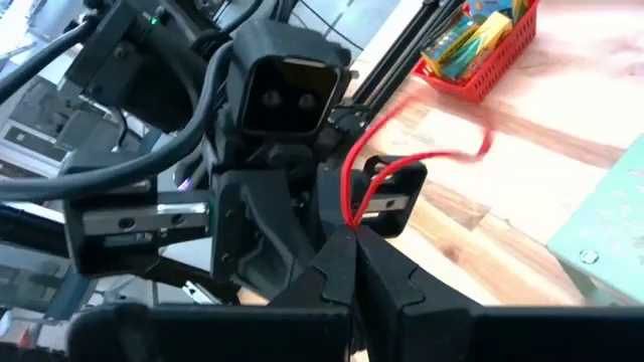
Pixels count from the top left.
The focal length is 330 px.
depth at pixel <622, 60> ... 376 mm
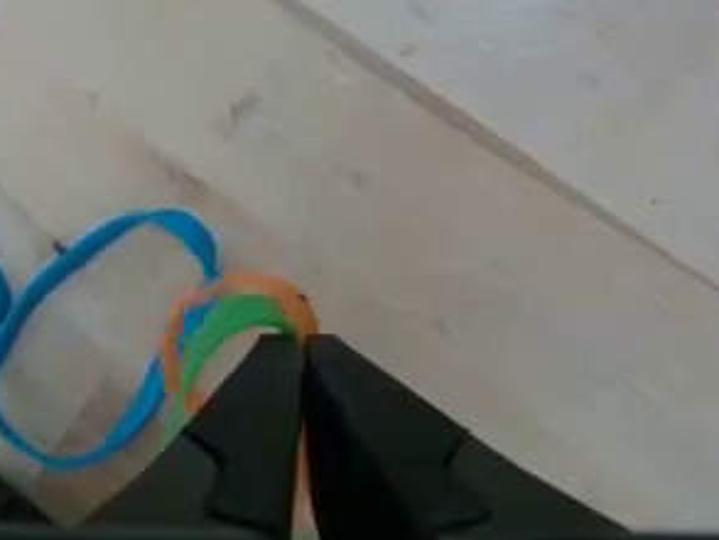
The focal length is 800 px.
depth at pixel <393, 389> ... 88 mm
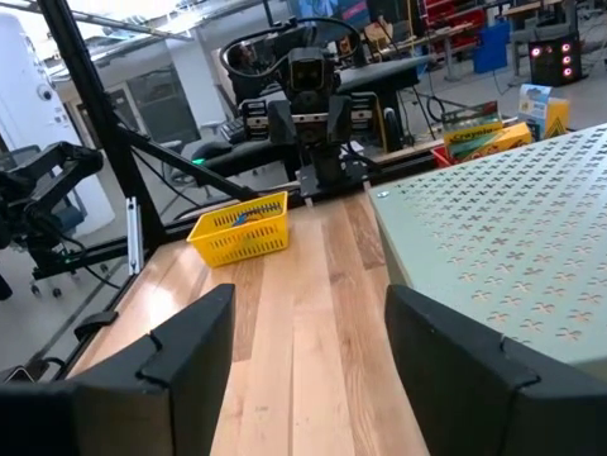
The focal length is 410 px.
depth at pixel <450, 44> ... 5346 mm
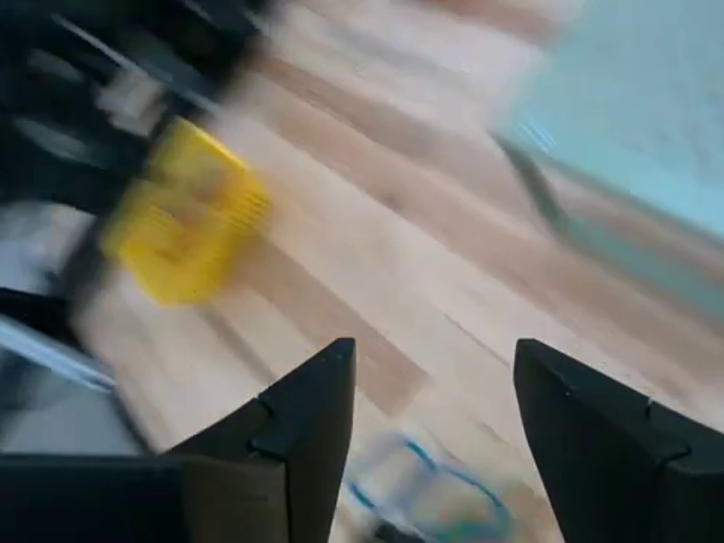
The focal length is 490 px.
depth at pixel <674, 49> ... 204 mm
